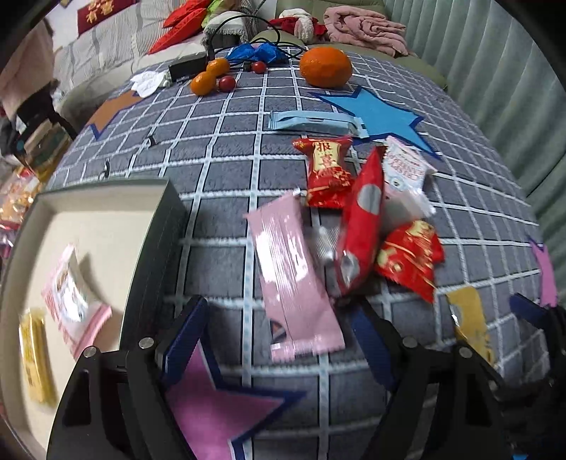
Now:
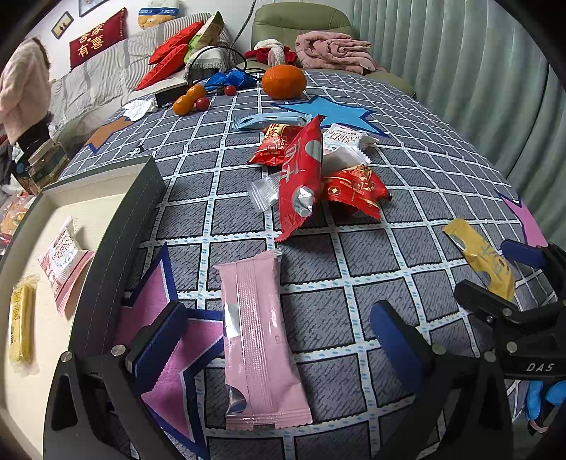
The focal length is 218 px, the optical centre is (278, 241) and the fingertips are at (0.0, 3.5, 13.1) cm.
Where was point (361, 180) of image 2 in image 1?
[425, 255]
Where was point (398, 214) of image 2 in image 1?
[446, 275]
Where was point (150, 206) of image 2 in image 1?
[172, 245]
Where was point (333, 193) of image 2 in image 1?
[396, 271]
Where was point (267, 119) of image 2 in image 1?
[313, 121]
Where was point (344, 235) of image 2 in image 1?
[396, 306]
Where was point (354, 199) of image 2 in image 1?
[415, 279]
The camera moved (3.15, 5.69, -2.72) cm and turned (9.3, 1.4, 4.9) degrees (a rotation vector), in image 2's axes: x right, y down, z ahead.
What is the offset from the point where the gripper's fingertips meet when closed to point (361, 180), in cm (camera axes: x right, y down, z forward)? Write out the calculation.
Same point in image 1: (425, 255)
Lens distortion: large, but it has little effect on this depth
Corrected for the turn = (425, 255) rotated by (-9.3, -1.4, -4.9) degrees = (422, 278)
Parallax in y = 278 − 180 = 98 px
Pixels from centre = 278 − 241 = 37 px
Depth = (focal length × move down − pixels from centre × move ahead) / parallax = (218 × 5.69 − 37 × (-2.72)) / 98 = (1240.42 − (-100.64)) / 98 = 1341.06 / 98 = 13.7 cm
Right of the camera ≈ 5.7 cm
Down from the camera ≈ -4.1 cm
From the fingertips = (right, down, depth) − fingertips = (5.7, -4.1, 13.7) − (0.0, 3.5, 13.1) = (5.7, -7.6, 0.6) cm
If I closed now, would that point be between the fingertips? no
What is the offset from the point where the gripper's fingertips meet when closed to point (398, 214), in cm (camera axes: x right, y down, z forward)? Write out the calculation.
Same point in image 1: (446, 275)
Lens distortion: too large to triangulate
Depth ≈ 15.2 cm
Right of the camera ≈ 9.5 cm
Down from the camera ≈ -2.2 cm
From the fingertips = (right, down, depth) − fingertips = (9.5, -2.2, 15.2) − (0.0, 3.5, 13.1) = (9.5, -5.7, 2.1) cm
If I closed now, would that point be between the fingertips? no
